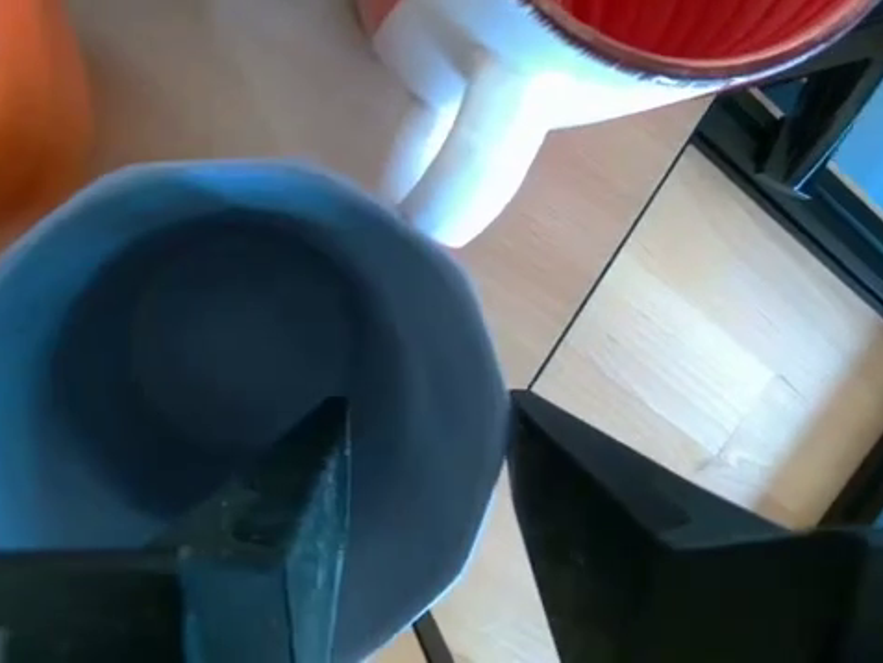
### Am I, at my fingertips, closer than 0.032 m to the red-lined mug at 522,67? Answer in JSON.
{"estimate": false}

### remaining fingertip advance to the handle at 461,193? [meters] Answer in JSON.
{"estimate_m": 0.010}

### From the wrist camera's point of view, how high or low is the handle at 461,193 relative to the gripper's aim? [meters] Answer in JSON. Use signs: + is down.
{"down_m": -0.041}

